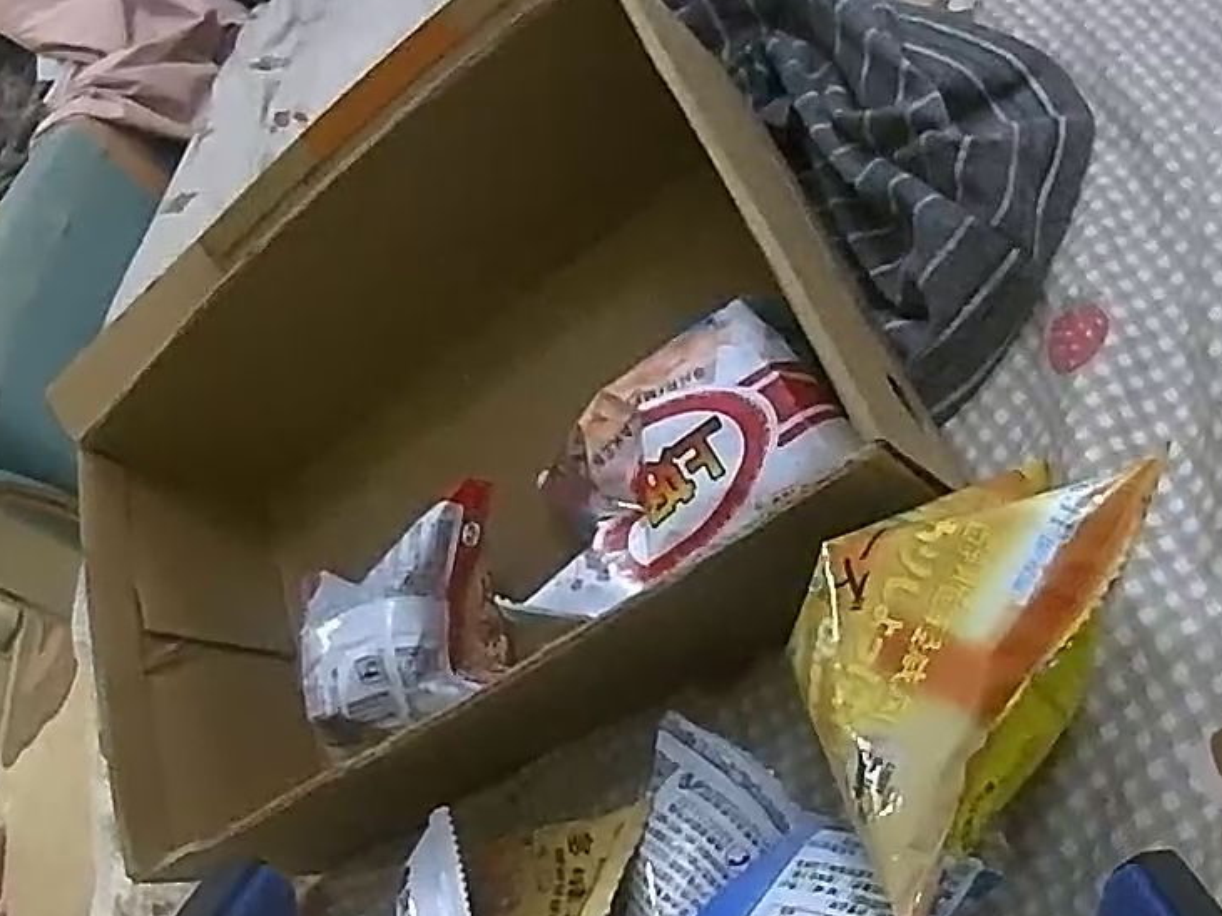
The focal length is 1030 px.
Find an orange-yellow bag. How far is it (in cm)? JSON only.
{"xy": [948, 622], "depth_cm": 17.7}
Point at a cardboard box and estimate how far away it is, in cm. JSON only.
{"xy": [549, 178], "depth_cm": 33.0}
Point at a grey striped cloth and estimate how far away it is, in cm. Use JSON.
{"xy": [938, 139], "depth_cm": 26.9}
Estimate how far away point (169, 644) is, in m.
0.356
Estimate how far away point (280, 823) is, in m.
0.273
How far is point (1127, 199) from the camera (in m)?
0.264
